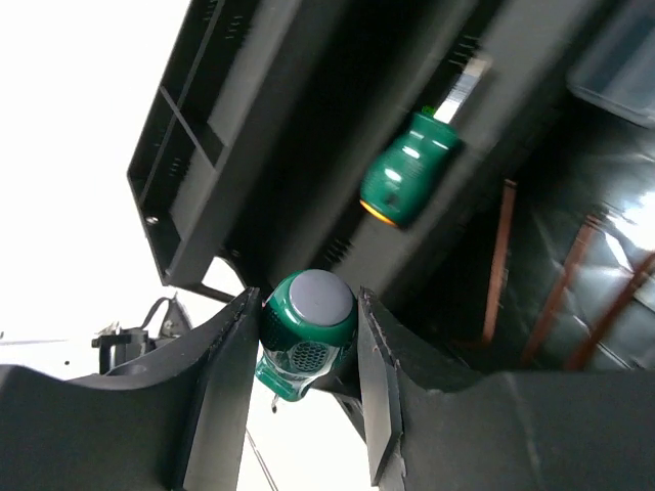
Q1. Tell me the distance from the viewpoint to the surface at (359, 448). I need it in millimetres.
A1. 412

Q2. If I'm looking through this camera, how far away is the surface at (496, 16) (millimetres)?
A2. 203

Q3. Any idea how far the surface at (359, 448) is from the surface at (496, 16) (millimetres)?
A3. 389

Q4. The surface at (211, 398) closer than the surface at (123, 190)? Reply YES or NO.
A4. YES.

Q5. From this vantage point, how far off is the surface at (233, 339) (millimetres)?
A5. 98

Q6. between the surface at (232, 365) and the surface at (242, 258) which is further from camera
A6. surface at (242, 258)

